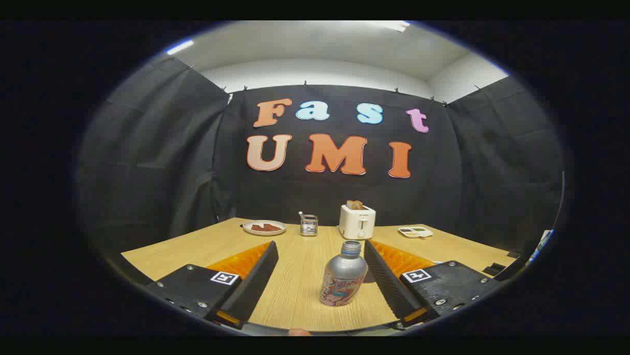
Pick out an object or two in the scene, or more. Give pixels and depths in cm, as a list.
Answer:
- printed label (339, 291): 20.9 cm
- pale wooden counter (290, 261): 43.1 cm

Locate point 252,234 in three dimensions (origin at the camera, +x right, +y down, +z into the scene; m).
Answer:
(-0.274, 0.281, 0.660)

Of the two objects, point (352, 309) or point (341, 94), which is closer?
point (352, 309)

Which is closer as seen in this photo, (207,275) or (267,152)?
(207,275)

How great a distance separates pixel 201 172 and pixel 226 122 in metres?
0.434

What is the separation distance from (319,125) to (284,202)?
1.859 feet

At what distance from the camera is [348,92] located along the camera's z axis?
3.168 feet

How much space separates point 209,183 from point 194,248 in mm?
713

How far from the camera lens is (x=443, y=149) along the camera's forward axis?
0.881m

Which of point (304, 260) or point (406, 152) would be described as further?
point (406, 152)

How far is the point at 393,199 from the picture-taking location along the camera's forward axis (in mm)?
916

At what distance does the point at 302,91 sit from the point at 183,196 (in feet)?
3.525

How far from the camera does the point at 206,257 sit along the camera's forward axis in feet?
1.179

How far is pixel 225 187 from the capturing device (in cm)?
100.5

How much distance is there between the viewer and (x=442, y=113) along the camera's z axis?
2.912 ft

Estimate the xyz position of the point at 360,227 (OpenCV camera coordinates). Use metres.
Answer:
(0.188, 0.231, 0.643)

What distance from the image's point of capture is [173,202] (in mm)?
702

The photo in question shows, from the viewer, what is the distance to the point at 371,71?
3.605 ft
